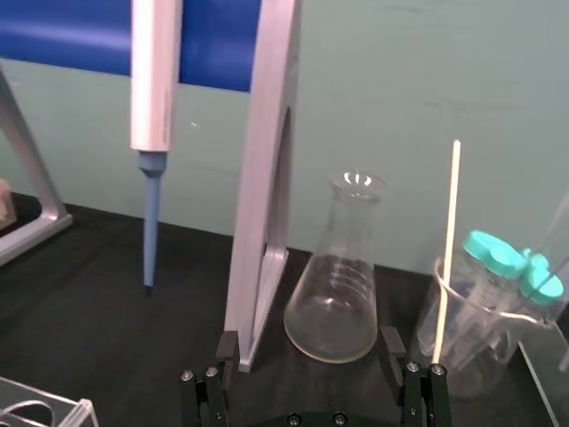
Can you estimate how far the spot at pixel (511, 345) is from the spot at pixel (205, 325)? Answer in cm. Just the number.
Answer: 24.6
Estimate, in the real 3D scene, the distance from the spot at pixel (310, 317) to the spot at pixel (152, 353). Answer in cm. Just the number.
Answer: 13.4
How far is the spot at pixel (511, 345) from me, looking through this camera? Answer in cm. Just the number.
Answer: 25.0
